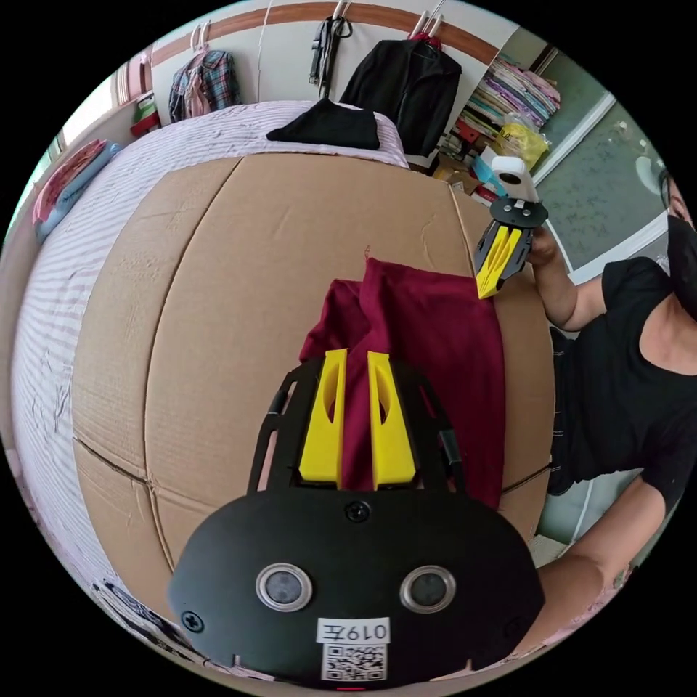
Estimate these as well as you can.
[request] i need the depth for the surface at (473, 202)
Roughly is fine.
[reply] 48 cm
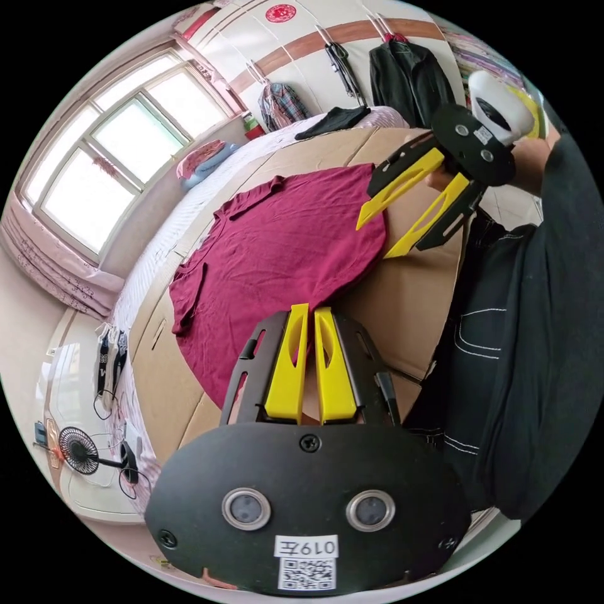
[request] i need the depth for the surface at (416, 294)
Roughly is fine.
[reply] 25 cm
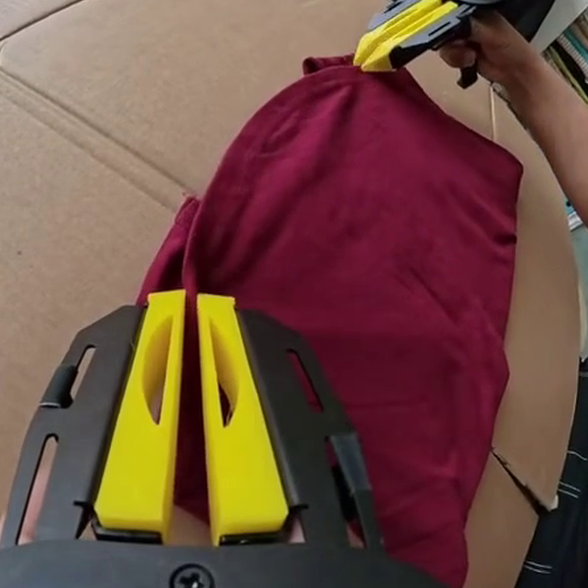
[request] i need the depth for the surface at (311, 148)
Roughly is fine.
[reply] 38 cm
